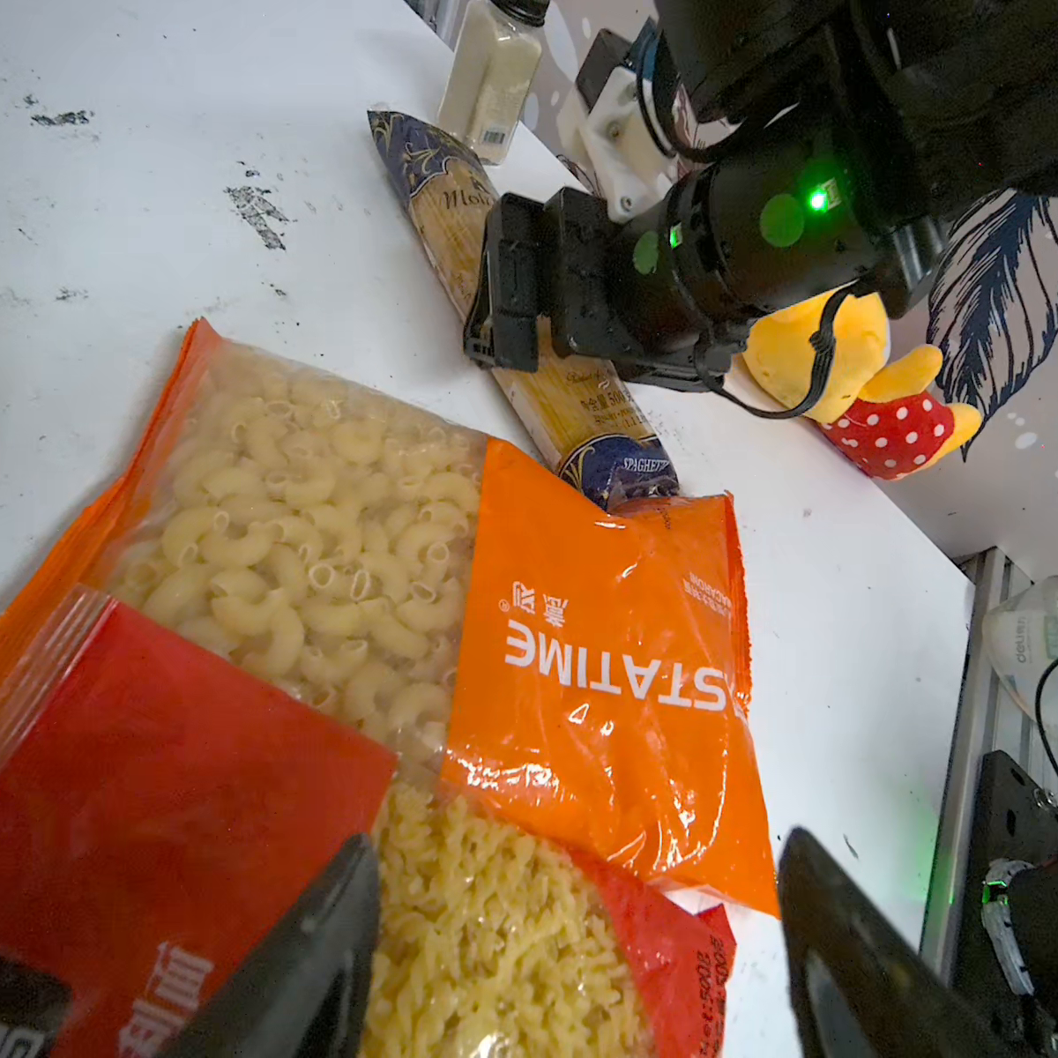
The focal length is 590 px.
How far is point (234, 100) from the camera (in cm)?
35.8
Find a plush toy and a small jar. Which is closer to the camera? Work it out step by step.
Plush toy: at (882, 416), depth ≈ 44.1 cm
Small jar: at (500, 49), depth ≈ 38.3 cm
Comparison: 38.3 < 44.1
Answer: small jar
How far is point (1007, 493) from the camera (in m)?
0.505
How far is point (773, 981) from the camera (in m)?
0.241
